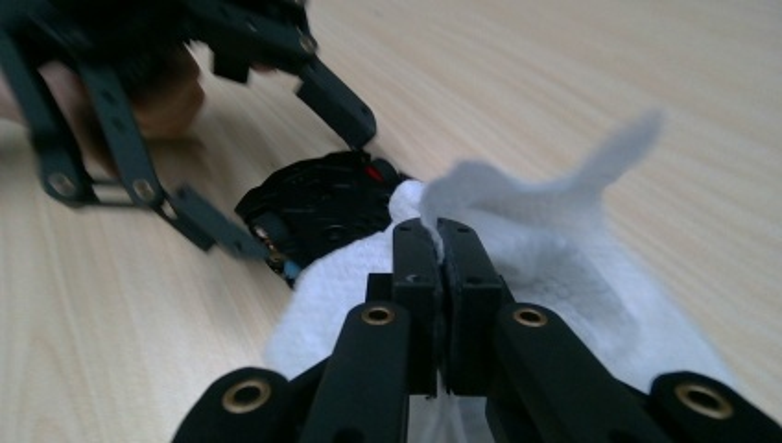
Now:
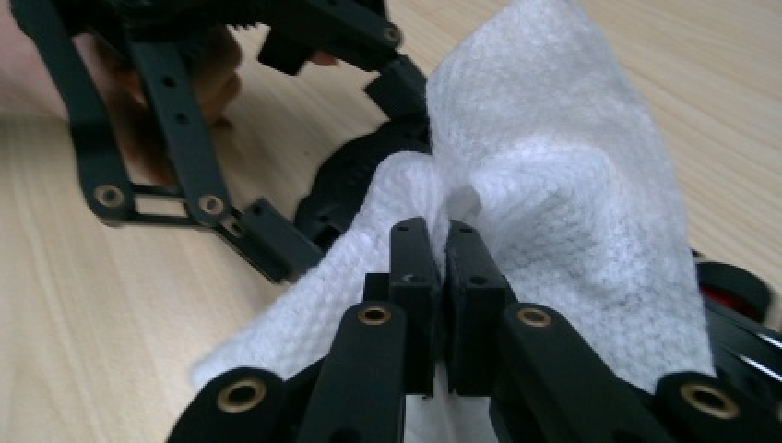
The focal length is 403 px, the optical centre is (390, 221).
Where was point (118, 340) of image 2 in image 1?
[110, 315]
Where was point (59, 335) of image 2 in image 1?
[65, 311]
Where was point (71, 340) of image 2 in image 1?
[73, 315]
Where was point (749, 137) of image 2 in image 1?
[654, 140]
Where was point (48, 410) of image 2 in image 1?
[54, 367]
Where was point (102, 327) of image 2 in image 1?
[98, 305]
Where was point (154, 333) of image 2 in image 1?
[137, 309]
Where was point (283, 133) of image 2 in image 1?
[255, 149]
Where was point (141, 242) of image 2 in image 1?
[133, 239]
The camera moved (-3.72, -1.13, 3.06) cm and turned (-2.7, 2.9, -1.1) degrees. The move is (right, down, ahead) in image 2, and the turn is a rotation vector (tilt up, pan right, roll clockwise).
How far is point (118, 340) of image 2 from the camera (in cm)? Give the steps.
In image 1: (110, 315)
Lens distortion: small
Corrected for the turn = (110, 315) rotated by (2.7, -2.9, 1.1) degrees = (80, 293)
Disparity in y = 293 − 340 = -47 px
Pixels from centre = 293 − 221 = 72 px
Depth = (focal length × move down − pixels from centre × move ahead) / disparity = (403 × (-1.13) − 72 × 3.06) / (-47) = (-455.39 − 220.32) / (-47) = -675.71 / (-47) = 14.4 cm
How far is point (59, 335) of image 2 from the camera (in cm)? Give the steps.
In image 1: (65, 311)
Lens distortion: small
Corrected for the turn = (65, 311) rotated by (2.7, -2.9, 1.1) degrees = (32, 288)
Disparity in y = 288 − 335 = -47 px
Pixels from centre = 288 − 221 = 67 px
Depth = (focal length × move down − pixels from centre × move ahead) / disparity = (403 × (-1.13) − 67 × 3.06) / (-47) = (-455.39 − 205.02) / (-47) = -660.41 / (-47) = 14.1 cm
